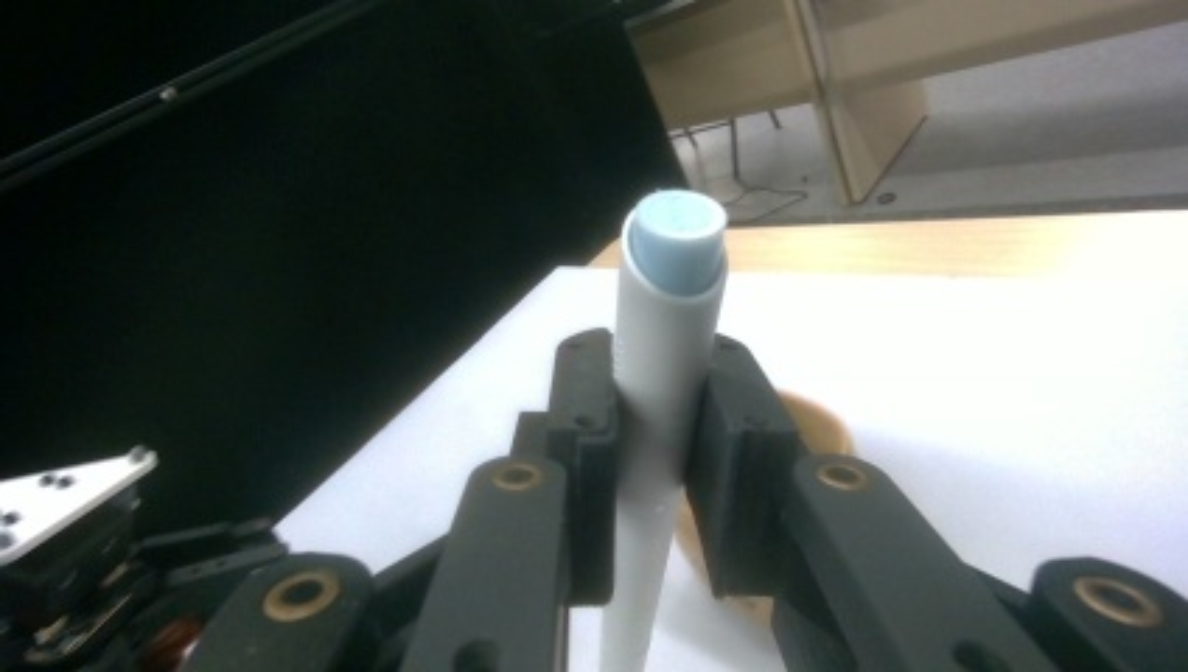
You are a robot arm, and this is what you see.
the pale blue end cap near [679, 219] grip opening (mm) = 11
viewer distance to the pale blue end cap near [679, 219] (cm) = 7.1
